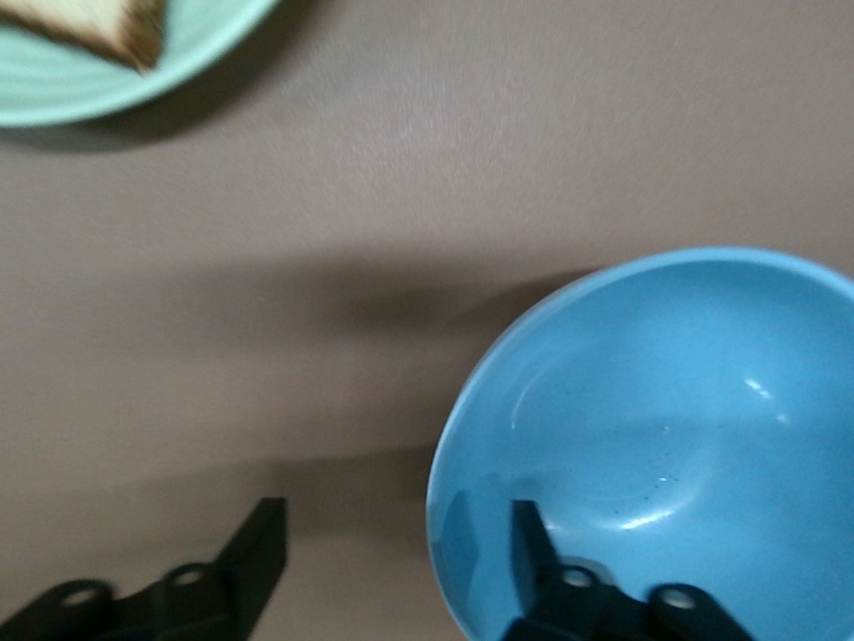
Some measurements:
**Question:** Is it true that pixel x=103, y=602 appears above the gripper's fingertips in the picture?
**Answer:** no

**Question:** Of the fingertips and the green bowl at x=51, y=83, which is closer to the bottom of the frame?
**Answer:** the fingertips

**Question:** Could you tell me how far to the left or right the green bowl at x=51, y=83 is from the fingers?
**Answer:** 9.5 cm left

